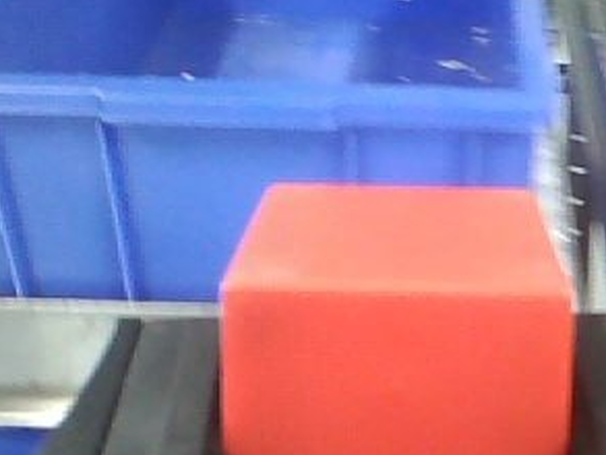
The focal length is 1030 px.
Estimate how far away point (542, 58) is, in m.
0.59
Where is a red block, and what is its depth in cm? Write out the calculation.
Pixel: (398, 369)
Edges: (222, 392), (571, 399)
Apparent size = √((571 - 222)² + (399 - 392)²) = 349 px
Actual size ≈ 3.4 cm
Distance from the camera = focal length · actual size / apparent size = 1030 · 3.4 / 349 = 10.0 cm
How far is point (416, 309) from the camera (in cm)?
9.5
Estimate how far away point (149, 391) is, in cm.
9.8
